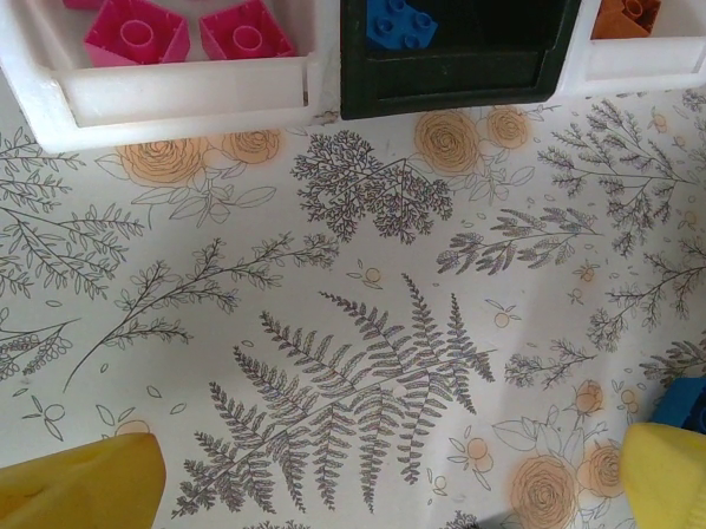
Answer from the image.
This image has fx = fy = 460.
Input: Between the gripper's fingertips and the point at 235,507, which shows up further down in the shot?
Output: the point at 235,507
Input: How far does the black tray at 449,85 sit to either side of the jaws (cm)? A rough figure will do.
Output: right 3 centimetres
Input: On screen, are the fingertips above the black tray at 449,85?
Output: no
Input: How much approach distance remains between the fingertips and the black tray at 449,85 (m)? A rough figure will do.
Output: 0.17 metres
